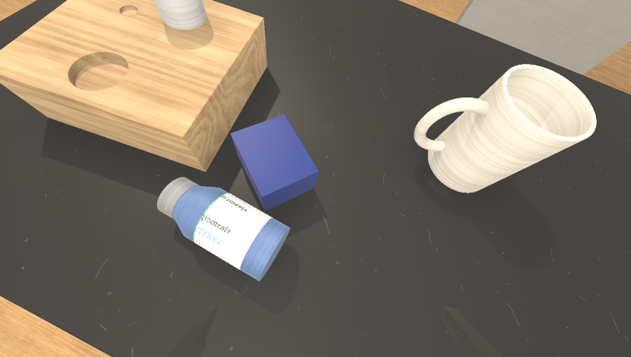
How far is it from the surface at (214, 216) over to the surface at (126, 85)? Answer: 4.7 inches
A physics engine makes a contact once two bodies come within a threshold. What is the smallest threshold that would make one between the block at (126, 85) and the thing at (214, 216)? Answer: 0.7 inches
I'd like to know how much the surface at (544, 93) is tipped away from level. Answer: 90°
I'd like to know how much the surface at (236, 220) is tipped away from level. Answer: 11°
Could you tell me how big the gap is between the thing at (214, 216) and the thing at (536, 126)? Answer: 5.4 inches
